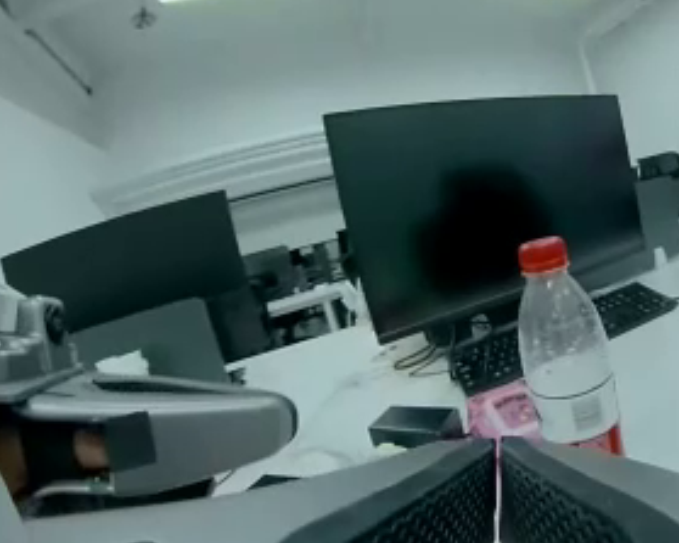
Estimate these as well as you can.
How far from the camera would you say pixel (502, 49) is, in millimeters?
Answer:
3048 millimeters
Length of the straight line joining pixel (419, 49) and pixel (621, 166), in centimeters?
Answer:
309.4 centimeters
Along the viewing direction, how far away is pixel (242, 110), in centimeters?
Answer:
321.2 centimeters
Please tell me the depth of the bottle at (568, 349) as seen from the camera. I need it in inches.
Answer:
7.7 inches
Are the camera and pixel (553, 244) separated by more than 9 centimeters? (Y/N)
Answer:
Y
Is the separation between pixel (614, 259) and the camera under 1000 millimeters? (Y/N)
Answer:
Y
